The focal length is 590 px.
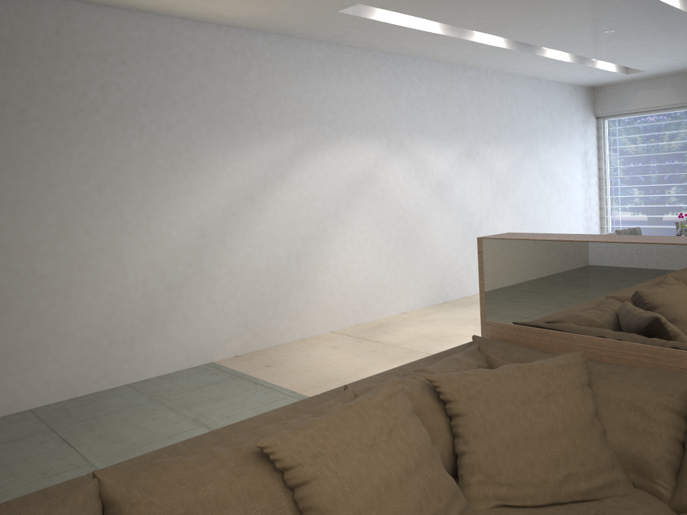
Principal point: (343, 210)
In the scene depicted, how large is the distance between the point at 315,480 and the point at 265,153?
3.64m

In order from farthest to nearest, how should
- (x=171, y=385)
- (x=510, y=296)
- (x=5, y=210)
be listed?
(x=171, y=385), (x=5, y=210), (x=510, y=296)

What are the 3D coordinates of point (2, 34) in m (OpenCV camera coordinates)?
(-2.00, -1.04, 3.48)

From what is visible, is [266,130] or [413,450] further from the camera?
[266,130]

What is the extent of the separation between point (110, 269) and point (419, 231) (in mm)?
3075

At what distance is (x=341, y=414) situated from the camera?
1.41m

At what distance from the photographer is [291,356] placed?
4.43 meters

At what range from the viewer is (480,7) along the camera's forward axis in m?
4.32

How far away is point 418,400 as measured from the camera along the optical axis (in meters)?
1.65

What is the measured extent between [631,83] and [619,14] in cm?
377

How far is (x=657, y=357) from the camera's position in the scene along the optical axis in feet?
5.99

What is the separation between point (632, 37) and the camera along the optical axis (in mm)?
5528

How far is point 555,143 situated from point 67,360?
6.28 meters

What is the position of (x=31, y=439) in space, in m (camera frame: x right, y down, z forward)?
(-1.63, 1.19, 3.10)

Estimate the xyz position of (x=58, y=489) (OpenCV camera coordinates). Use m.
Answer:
(-0.59, 0.58, 1.23)

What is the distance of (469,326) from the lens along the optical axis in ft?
16.7

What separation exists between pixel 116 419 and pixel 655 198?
24.3 ft

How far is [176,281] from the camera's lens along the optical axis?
420 centimetres

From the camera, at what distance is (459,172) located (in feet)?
20.9

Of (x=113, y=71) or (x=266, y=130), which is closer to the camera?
(x=113, y=71)

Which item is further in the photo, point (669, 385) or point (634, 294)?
point (634, 294)

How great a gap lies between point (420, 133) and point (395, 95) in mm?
488

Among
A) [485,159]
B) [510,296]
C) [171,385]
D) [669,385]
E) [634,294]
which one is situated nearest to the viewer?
[669,385]
